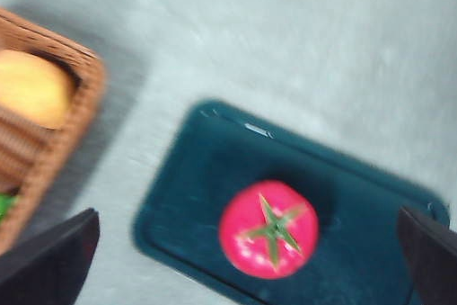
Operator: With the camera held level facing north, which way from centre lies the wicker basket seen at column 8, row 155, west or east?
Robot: west
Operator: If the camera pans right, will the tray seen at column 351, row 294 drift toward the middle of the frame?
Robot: yes
